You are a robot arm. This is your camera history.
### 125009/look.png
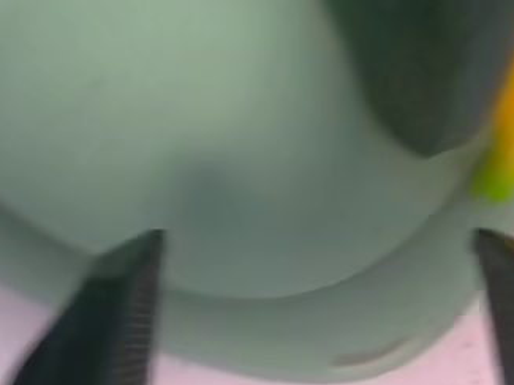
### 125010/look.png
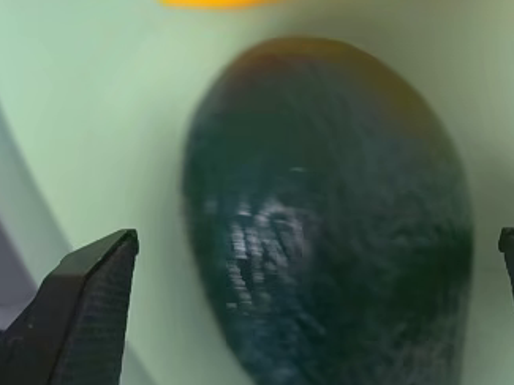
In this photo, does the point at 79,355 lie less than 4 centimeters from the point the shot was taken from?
nope
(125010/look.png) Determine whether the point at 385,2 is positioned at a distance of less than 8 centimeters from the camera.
nope
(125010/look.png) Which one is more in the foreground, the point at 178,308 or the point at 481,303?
The nearer one is the point at 481,303.
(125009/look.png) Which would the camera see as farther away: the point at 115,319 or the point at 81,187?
The point at 81,187, I'd say.
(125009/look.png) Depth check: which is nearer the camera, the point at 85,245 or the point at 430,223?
The point at 85,245 is nearer.
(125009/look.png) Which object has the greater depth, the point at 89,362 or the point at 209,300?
The point at 209,300.
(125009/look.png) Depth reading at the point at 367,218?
Around 18.5 centimeters.
